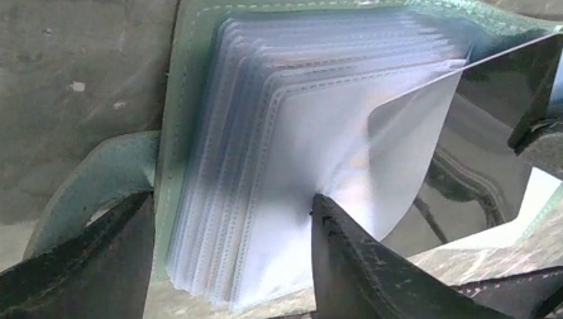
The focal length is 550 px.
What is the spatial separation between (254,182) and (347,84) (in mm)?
31

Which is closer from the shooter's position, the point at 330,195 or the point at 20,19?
the point at 20,19

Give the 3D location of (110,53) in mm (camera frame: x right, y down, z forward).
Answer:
(-36, -22, 113)

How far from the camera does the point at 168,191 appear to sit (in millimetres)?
144

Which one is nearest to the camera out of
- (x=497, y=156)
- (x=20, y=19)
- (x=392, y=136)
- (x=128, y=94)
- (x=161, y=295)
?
(x=20, y=19)

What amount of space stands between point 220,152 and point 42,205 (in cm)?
4.9

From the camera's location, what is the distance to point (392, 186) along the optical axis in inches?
6.30

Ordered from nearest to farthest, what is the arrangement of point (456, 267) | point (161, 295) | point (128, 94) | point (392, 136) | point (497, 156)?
1. point (128, 94)
2. point (392, 136)
3. point (497, 156)
4. point (161, 295)
5. point (456, 267)

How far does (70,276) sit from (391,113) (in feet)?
0.277

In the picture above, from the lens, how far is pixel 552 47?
0.141 m

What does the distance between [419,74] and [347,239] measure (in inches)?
1.88

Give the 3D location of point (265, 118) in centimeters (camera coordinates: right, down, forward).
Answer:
(-0.4, -0.9, 11.6)

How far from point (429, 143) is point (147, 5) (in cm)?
8.6

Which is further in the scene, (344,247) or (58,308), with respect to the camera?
(344,247)

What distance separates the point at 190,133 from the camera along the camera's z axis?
0.134m

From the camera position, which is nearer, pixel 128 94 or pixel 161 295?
pixel 128 94

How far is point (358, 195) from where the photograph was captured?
15.5cm

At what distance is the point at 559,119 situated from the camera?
0.514 feet

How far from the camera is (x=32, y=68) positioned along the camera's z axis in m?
0.107

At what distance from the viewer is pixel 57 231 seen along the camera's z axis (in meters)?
0.141

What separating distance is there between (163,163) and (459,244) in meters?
0.193

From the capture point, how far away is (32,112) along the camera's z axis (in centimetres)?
11.5

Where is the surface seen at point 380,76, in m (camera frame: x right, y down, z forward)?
(0.022, -0.019, 0.125)
